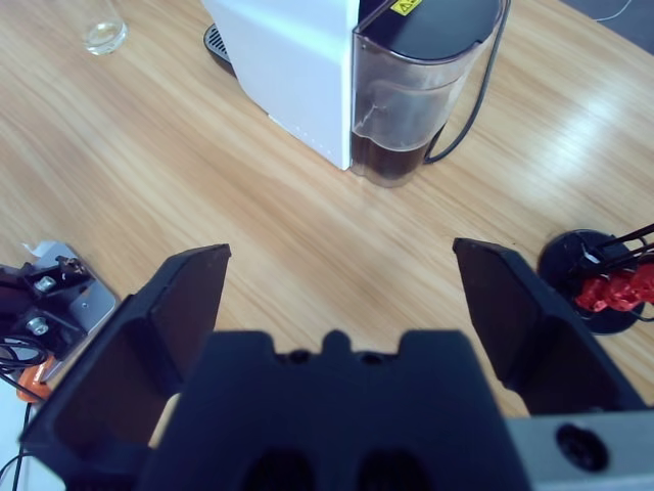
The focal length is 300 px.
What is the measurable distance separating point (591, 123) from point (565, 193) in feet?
0.36

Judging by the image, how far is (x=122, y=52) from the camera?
41.8 cm

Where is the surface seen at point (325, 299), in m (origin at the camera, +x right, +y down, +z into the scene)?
(-0.011, 0.042, 0.322)

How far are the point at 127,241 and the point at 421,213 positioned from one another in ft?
1.10

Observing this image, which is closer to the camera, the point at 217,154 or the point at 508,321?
the point at 508,321

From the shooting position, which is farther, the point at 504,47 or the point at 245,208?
the point at 504,47

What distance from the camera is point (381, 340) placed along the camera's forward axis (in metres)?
0.31

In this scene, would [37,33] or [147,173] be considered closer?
[147,173]

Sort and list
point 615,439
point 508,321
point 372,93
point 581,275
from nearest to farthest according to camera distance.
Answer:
point 615,439
point 508,321
point 372,93
point 581,275

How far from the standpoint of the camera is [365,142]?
29.5cm

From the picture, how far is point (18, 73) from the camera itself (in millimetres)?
416

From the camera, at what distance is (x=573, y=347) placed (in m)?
0.07

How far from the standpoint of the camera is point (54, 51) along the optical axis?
0.42 metres

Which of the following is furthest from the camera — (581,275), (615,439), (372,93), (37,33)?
(37,33)

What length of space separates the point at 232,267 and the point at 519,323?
297mm

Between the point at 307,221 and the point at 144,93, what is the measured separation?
286 millimetres

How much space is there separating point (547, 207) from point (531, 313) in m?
0.33

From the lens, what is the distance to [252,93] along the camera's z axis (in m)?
0.37

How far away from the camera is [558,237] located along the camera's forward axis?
0.33m

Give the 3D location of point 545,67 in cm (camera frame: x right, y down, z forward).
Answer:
(27.7, -25.5, 39.3)

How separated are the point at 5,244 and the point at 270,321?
1.090 feet

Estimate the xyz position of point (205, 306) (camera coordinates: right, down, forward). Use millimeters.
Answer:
(-45, 16, 106)

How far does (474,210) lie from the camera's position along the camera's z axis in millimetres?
344
